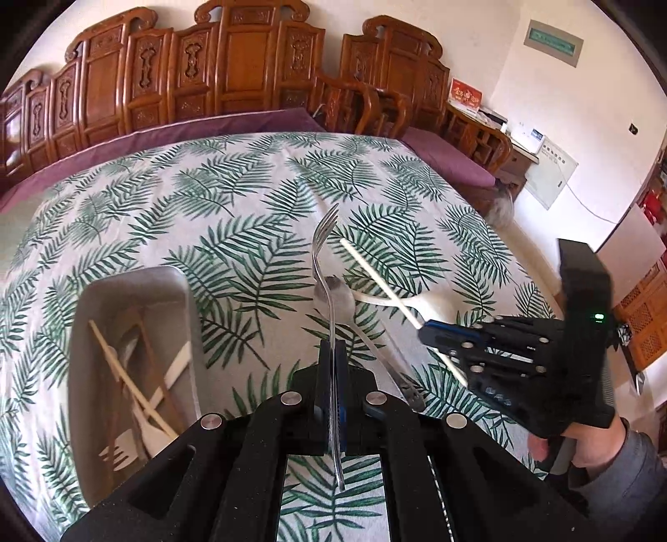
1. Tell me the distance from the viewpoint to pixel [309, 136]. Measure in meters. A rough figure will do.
0.54m
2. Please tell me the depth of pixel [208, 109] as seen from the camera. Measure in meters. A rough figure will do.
0.84m
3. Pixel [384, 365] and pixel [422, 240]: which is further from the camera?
Pixel [422, 240]
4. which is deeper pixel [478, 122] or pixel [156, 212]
Pixel [478, 122]
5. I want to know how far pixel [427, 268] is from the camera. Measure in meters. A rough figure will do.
0.33m
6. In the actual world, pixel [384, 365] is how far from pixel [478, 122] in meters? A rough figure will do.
1.44m
